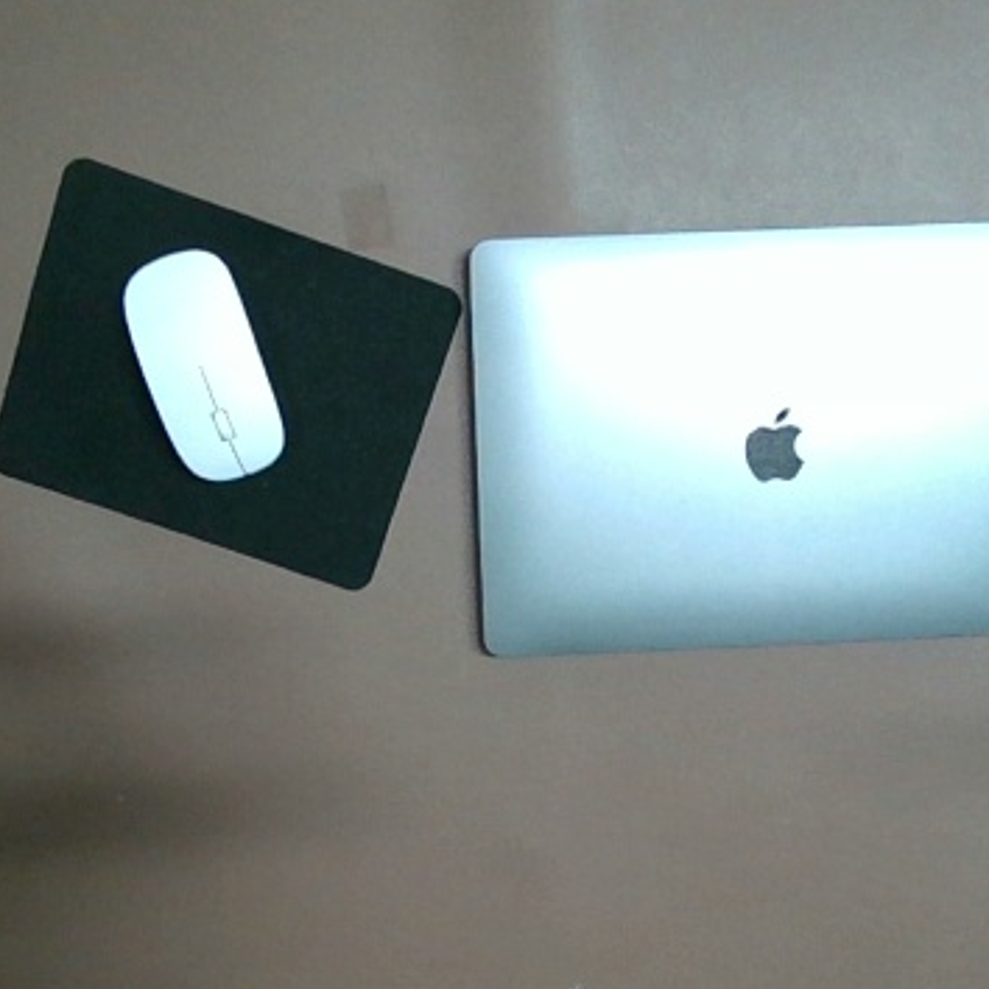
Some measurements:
(1) Can you estimate how long the white mouse located at column 194, row 342 is in centimetres? Roughly is fine. Write numbers in words.
Solution: Eleven centimetres.
(2) Estimate the camera's range to the laptop located at column 772, row 437. (in centimetres) Roughly is fine. Write numbers in words.
Solution: Fifty-five centimetres.
(3) How wide must the gripper open to fit around the white mouse located at column 194, row 342 in centimetres? Roughly is fine. Write numbers in words.
Solution: Five centimetres.
